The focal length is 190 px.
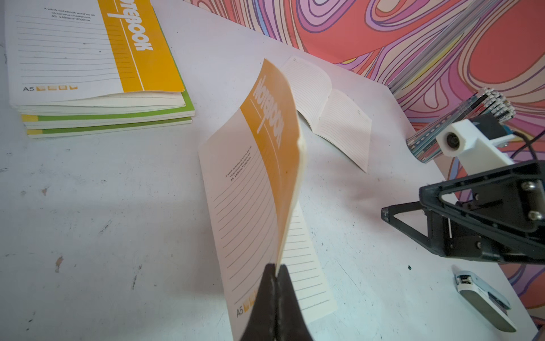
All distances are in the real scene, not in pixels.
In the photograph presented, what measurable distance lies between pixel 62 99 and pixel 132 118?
0.054 meters

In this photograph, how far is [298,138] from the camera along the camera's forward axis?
8.0 cm

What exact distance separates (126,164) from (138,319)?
138mm

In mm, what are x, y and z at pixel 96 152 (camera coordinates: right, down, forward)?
(-185, -15, 198)

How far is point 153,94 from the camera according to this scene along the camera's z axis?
8.54 inches

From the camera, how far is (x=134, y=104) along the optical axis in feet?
0.675

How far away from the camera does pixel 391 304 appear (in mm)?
268

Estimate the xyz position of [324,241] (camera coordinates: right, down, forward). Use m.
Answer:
(0.071, 0.097, 0.269)

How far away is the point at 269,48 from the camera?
465 millimetres

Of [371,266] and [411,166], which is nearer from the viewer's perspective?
[371,266]

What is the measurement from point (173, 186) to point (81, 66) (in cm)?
14.4

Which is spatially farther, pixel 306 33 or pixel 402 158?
pixel 306 33

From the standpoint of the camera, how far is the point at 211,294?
0.184 metres

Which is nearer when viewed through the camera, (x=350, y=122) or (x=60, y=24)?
(x=60, y=24)

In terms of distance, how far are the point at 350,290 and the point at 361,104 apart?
1.488 feet

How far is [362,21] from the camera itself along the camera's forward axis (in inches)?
21.42

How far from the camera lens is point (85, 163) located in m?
0.189
